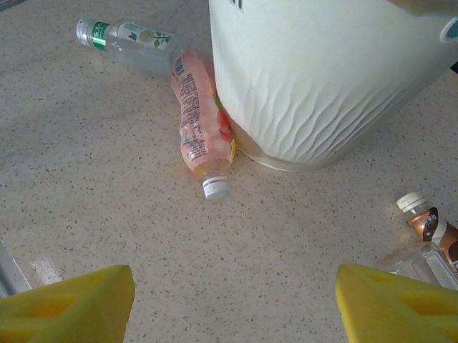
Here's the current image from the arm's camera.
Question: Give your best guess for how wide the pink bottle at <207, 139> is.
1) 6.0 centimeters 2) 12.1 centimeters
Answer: 1

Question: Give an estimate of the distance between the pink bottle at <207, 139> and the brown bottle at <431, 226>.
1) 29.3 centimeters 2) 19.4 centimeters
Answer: 1

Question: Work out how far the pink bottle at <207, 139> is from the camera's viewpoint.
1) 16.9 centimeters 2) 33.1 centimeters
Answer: 2

